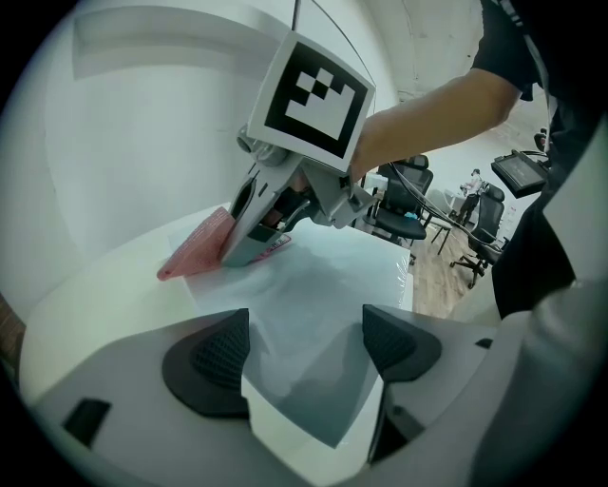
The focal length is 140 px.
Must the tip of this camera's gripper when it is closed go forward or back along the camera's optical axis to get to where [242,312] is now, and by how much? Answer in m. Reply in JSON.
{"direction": "back", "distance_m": 0.047}

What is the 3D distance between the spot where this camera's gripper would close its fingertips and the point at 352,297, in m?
0.05

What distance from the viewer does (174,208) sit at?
0.46 metres

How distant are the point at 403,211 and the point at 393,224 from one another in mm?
407

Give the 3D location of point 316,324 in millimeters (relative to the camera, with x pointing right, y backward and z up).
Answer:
(10, -111, -71)

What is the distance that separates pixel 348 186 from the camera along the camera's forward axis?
0.12 metres

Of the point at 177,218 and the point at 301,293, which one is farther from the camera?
the point at 177,218

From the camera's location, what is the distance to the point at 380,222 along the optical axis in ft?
4.26

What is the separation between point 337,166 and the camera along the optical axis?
102mm

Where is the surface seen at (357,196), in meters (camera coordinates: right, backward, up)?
(0.061, -0.158, 0.052)

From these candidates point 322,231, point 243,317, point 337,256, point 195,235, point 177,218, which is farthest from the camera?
point 177,218

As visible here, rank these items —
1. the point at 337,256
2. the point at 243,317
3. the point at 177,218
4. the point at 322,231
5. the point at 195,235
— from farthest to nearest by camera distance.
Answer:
1. the point at 177,218
2. the point at 322,231
3. the point at 337,256
4. the point at 195,235
5. the point at 243,317

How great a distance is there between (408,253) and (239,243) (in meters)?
0.24

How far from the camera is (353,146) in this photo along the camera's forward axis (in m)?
0.10

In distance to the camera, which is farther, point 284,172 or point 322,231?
point 322,231

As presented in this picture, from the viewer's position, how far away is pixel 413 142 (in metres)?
0.11

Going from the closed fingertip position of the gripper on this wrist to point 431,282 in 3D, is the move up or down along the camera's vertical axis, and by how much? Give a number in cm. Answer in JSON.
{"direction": "down", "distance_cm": 40.0}

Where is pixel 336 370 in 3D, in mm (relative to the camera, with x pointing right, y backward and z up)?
(22, -79, -91)

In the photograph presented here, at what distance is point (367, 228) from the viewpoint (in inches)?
82.93

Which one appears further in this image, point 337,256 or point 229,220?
point 337,256

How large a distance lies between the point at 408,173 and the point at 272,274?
181.6 cm

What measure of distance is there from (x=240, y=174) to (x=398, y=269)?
779 millimetres

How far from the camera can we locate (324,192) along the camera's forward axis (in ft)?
0.38

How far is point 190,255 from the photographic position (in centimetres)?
12.9

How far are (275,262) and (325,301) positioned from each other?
0.252 feet

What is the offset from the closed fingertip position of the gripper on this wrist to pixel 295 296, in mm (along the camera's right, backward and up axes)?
(-17, -25, -1)
